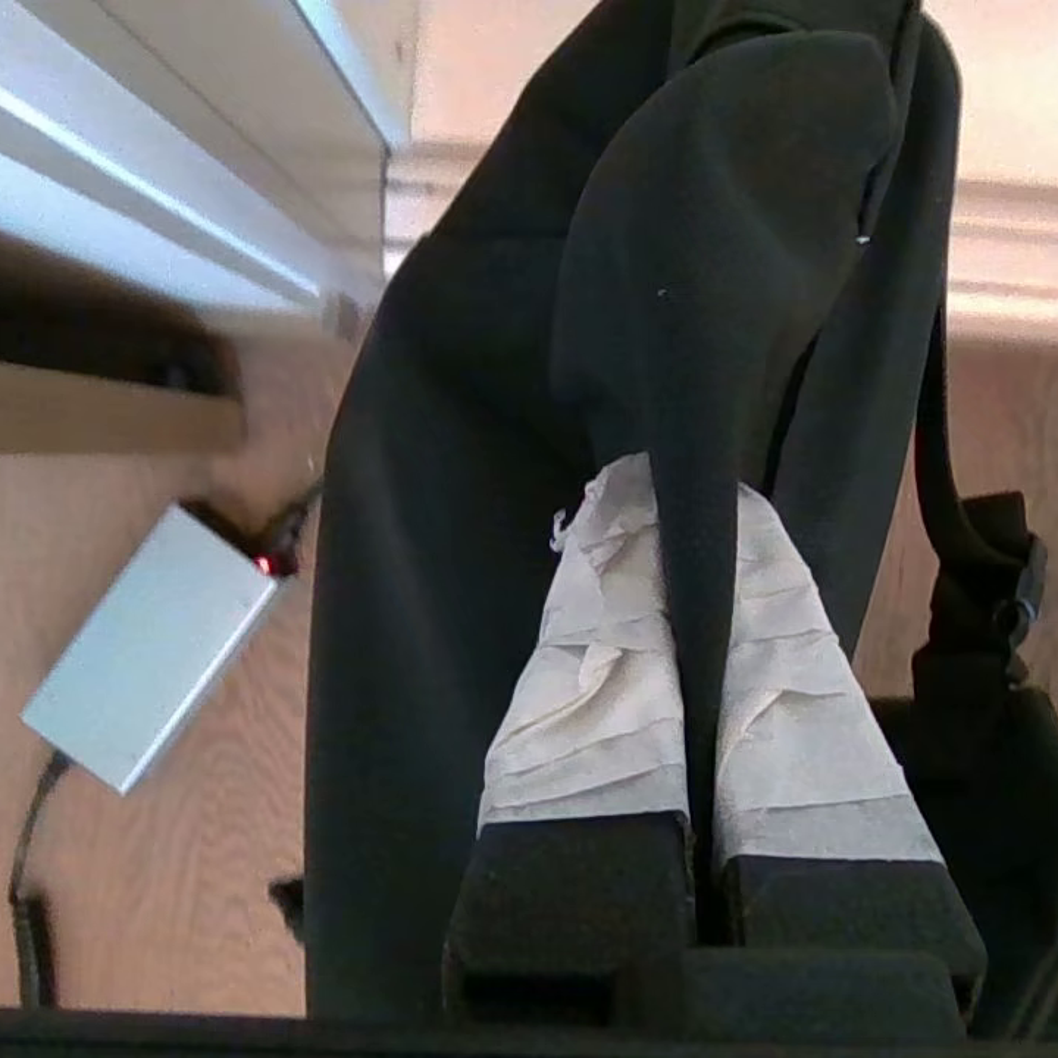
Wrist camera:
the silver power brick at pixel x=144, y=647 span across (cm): 10.7
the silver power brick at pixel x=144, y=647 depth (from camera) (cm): 71.7
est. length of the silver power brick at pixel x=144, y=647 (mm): 211
